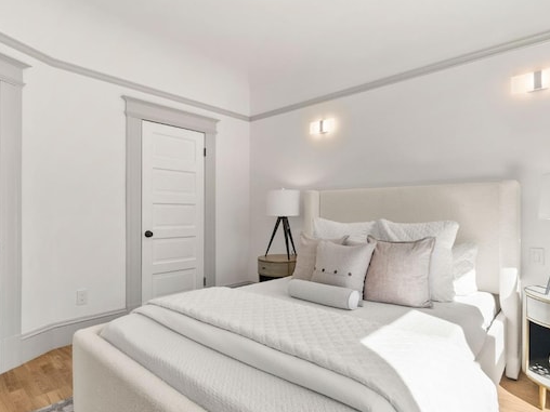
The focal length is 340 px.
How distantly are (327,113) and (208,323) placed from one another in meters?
2.63

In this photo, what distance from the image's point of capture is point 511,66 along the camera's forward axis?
2.38 metres

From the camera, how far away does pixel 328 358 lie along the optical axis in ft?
3.79

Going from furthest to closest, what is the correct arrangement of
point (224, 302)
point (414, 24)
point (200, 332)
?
point (414, 24) > point (224, 302) > point (200, 332)

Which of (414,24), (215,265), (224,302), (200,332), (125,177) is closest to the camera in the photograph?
(200,332)

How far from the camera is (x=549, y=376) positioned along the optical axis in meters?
1.85

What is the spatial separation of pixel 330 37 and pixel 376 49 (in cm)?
43

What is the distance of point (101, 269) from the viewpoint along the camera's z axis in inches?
126

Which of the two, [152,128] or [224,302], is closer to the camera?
[224,302]

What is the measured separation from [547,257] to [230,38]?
322 cm

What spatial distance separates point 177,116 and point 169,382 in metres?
2.98

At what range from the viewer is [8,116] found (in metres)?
2.60

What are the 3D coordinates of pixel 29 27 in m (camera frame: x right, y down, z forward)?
(-1.85, -1.36, 2.73)

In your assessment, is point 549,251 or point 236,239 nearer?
point 549,251

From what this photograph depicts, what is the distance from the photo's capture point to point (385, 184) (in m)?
3.07

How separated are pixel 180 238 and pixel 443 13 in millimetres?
3230

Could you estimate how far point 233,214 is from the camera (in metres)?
4.28

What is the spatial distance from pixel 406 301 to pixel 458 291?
1.62ft

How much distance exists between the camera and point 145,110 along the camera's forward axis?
3.48 m

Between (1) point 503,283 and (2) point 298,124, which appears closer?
(1) point 503,283

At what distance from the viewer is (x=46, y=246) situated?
9.40ft

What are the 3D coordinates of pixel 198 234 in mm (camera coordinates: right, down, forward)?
(-862, 324, 3938)

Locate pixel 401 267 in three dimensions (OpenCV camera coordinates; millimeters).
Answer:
(770, 375, 1995)
